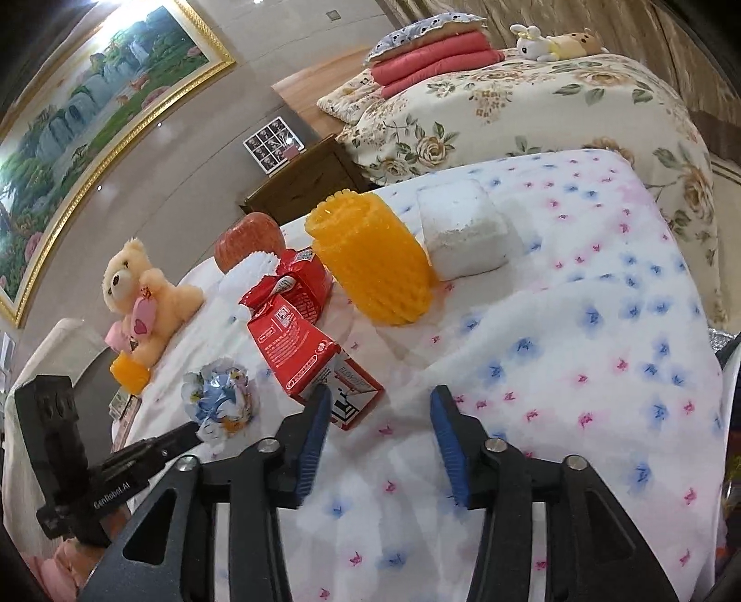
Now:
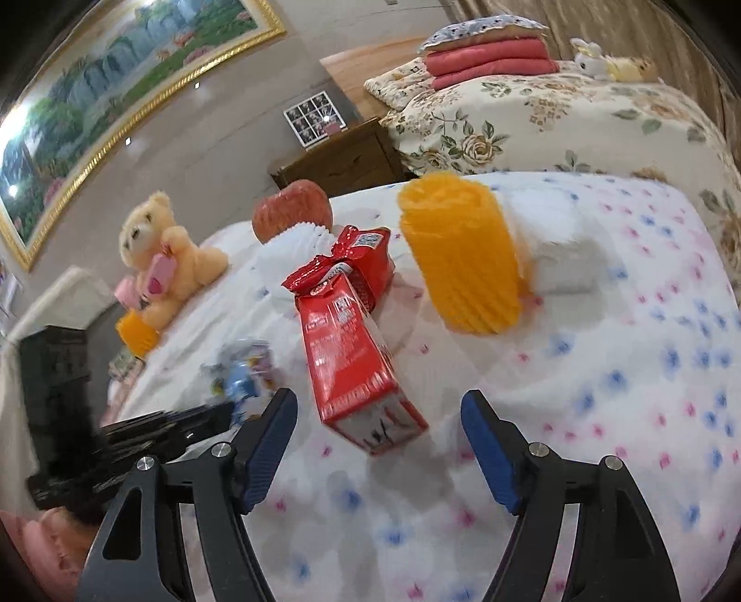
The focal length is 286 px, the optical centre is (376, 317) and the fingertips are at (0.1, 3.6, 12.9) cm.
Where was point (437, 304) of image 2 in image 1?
[359, 304]
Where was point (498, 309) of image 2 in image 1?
[406, 301]
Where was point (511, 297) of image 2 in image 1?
[417, 288]
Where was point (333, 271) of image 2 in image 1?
[278, 286]
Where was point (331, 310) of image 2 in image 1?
[275, 320]
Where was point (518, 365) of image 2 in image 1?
[432, 347]
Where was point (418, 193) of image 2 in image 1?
[325, 213]
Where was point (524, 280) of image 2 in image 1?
[433, 271]
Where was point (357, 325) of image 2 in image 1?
[298, 330]
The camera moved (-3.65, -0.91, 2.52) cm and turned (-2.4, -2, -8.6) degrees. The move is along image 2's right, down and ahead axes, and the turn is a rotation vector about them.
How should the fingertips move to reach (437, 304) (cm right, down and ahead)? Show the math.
Match in image 1: (359, 304)
Lens distortion: small
With the camera's turn undone = (359, 304) rotated by (2.4, 2, 8.6) degrees = (372, 290)
Disparity in x = 372 − 437 = -65 px
Pixels from centre = 372 − 376 = -4 px
Depth = (focal length × move right − pixels from centre × move ahead) / disparity = (286 × (-3.65) − (-4) × 2.52) / (-65) = (-1043.9 − (-10.08)) / (-65) = -1033.82 / (-65) = 15.9 cm
Right of the camera = (x − centre x) × depth / focal length = (437 − 376) × 15.9 / 286 = 3.4 cm
Down from the camera = (y − centre y) × depth / focal length = (304 − 317) × 15.9 / 286 = -0.7 cm
From the fingertips = (right, down, depth) − fingertips = (3.4, -0.7, 15.9) − (0.1, 3.6, 12.9) = (3.3, -4.3, 3.0) cm
Would closing now pinch that exact spot? no
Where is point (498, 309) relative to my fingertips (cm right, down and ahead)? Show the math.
Match in image 1: (406, 301)
Lens distortion: too large to triangulate
Depth by eye ≈ 13.5 cm
Right of the camera ≈ 6.1 cm
Down from the camera ≈ -0.4 cm
From the fingertips = (right, down, depth) − fingertips = (6.1, -0.4, 13.5) − (0.1, 3.6, 12.9) = (6.0, -4.0, 0.6) cm
Would closing now pinch that exact spot? no
